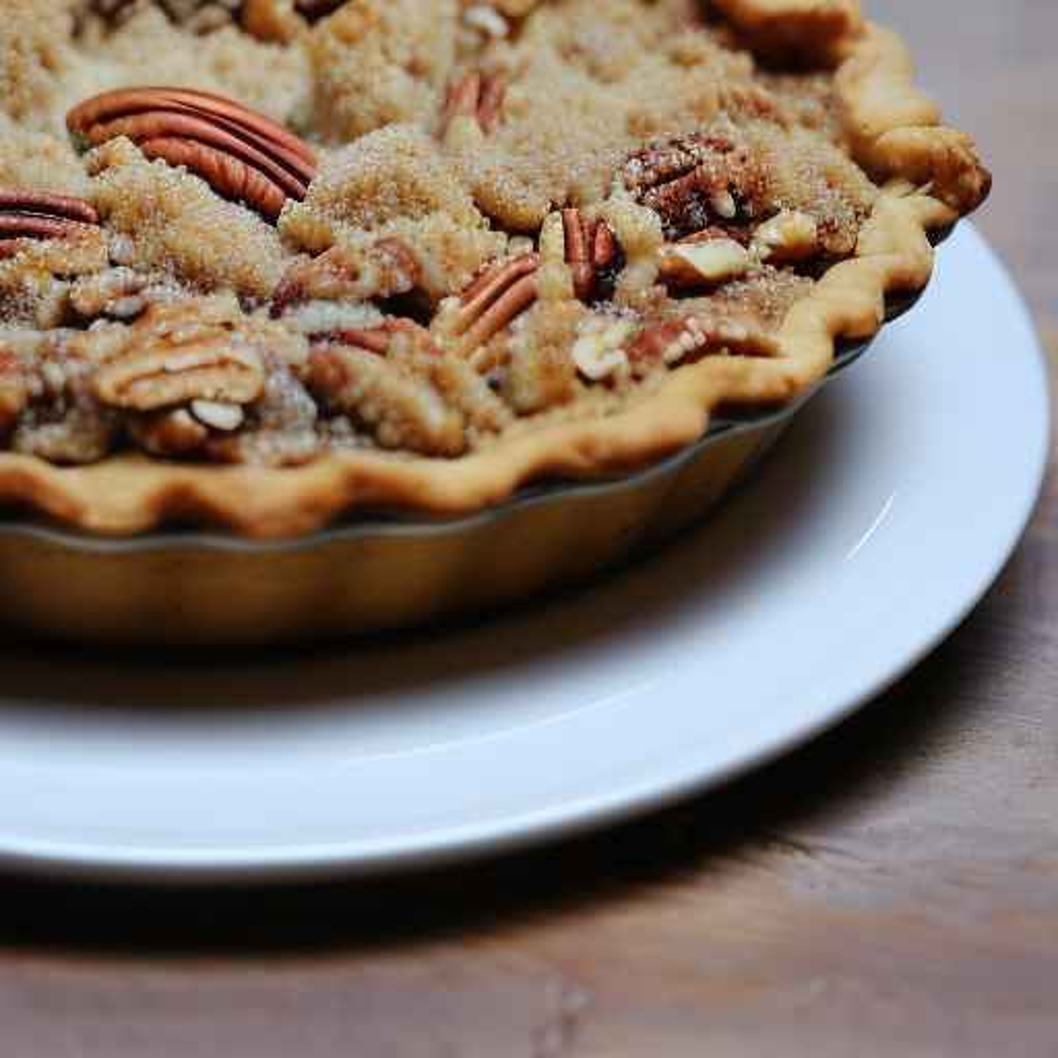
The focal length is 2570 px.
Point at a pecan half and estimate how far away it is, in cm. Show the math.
Location: (203, 141)
Edge pixels: (77, 106), (315, 176)
Span in the image = sqrt((315 - 77)**2 + (176 - 106)**2) = 248 px
Physical span ~ 3.4 cm
Depth = focal length * physical span / span in the image = 2570 * 3.4 / 248 = 35.2 cm
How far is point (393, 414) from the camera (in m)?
0.313
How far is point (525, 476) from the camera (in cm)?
30.9
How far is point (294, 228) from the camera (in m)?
0.341
